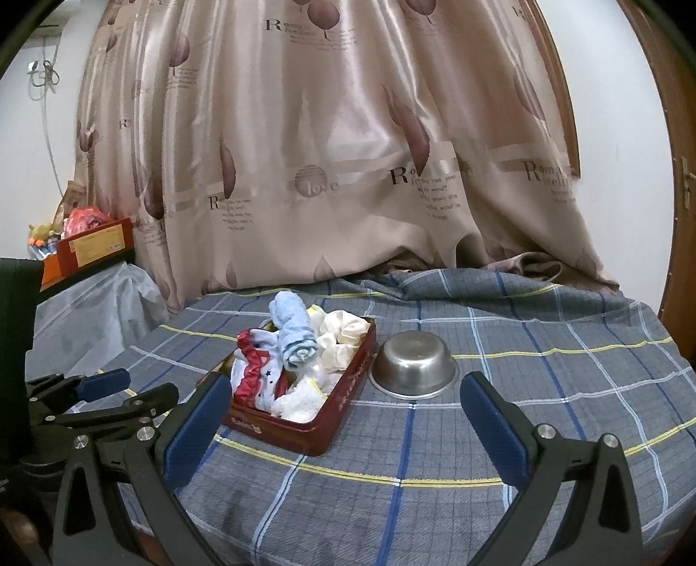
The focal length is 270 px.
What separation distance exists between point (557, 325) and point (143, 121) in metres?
1.222

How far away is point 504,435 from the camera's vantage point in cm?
6.9

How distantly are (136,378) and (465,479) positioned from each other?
1.762ft

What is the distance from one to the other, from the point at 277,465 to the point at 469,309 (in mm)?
431

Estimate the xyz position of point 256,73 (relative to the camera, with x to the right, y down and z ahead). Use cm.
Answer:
(-23.4, -54.6, 52.1)

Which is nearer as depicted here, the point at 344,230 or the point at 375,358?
the point at 375,358

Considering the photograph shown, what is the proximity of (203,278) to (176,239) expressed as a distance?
0.163 m

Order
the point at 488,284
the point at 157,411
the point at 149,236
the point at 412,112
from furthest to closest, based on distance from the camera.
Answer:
the point at 149,236, the point at 488,284, the point at 412,112, the point at 157,411

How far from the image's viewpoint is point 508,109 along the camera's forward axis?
1.243 ft

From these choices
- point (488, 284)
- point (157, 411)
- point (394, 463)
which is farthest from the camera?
point (488, 284)

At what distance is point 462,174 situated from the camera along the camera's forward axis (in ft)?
1.762

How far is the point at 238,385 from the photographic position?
0.311 m

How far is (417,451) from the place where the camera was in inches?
9.20

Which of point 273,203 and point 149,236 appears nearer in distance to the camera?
point 273,203

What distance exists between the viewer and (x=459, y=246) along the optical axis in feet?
1.621

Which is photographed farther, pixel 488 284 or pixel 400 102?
pixel 488 284

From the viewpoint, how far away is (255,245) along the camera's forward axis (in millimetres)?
641

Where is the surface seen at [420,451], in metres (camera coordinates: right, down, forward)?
(0.075, 0.172, 0.234)

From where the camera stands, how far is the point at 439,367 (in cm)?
32.8

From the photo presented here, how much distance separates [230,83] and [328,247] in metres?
0.539

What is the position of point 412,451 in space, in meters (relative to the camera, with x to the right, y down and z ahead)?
(0.067, 0.172, 0.236)

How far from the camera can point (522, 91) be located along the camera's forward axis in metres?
0.325

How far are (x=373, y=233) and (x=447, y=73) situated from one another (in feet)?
1.399
